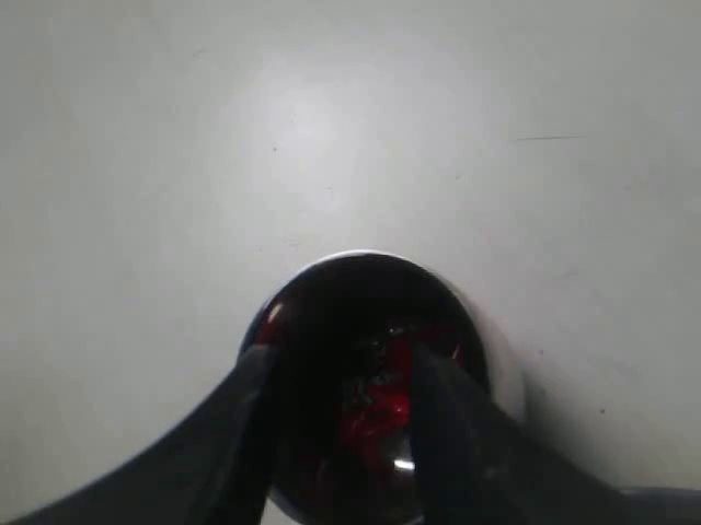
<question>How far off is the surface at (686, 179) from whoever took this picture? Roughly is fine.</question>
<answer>19 centimeters.</answer>
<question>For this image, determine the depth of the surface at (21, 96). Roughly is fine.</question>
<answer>35 centimeters.</answer>
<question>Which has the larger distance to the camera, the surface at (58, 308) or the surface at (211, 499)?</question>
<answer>The surface at (58, 308).</answer>
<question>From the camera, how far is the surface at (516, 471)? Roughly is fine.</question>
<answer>7 centimeters.</answer>
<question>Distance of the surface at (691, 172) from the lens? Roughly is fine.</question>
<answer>19 centimeters.</answer>
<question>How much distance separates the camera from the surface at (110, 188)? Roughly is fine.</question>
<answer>29 centimeters.</answer>
